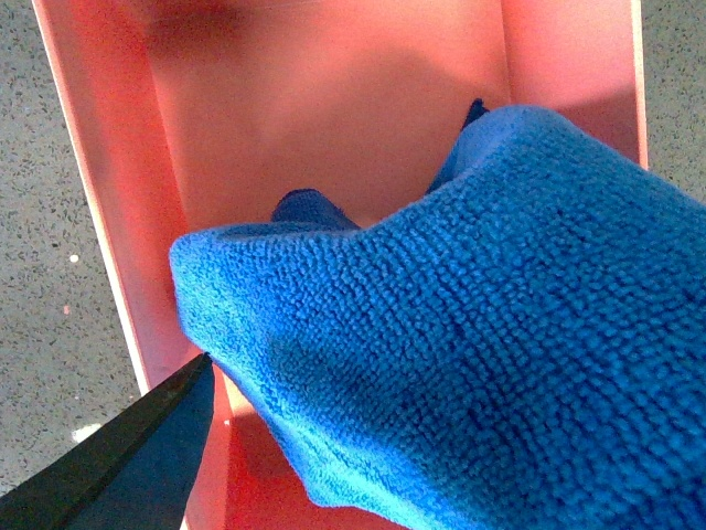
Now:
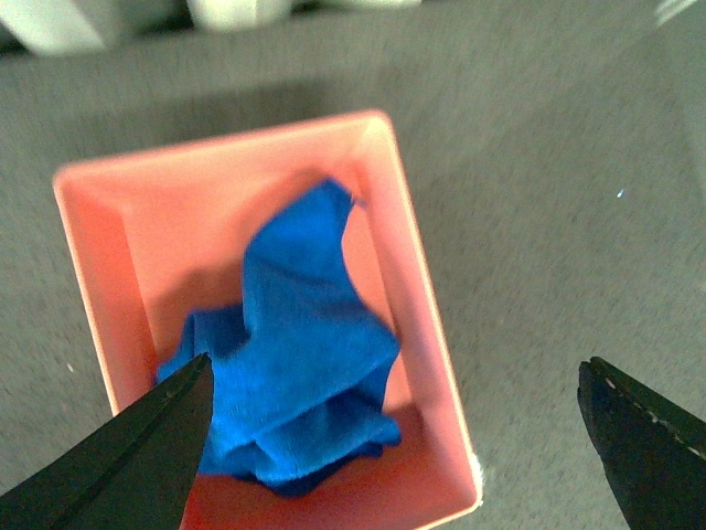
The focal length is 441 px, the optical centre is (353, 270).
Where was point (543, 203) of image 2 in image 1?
out of view
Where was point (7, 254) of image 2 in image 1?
out of view
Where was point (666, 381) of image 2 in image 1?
out of view
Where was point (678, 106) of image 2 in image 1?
out of view
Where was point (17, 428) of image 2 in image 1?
out of view
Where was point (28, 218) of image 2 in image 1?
out of view
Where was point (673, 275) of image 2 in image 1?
out of view
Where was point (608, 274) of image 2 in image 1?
out of view
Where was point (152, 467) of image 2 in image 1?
on the gripper
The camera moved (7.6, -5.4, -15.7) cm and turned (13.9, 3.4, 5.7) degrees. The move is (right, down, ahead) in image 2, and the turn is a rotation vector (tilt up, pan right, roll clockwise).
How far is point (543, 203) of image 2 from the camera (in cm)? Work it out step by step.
In image 1: out of view, so can't triangulate
Depth by eye ≈ 42.6 cm
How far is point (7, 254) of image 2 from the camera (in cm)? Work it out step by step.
In image 1: out of view, so can't triangulate
Depth by eye ≈ 34.5 cm
